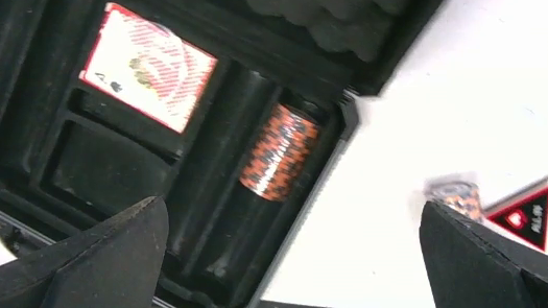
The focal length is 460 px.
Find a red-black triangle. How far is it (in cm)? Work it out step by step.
Location: (521, 216)
Edges: (492, 213), (547, 218)
Size in pixels = sqrt((547 - 492)^2 + (218 - 213)^2) = 55 px
True size ≈ 4.4 cm
Depth = focal length * true size / size in pixels = 460 * 4.4 / 55 = 36.8 cm
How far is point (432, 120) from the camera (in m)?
0.36
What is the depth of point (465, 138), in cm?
35.8
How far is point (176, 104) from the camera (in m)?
0.35
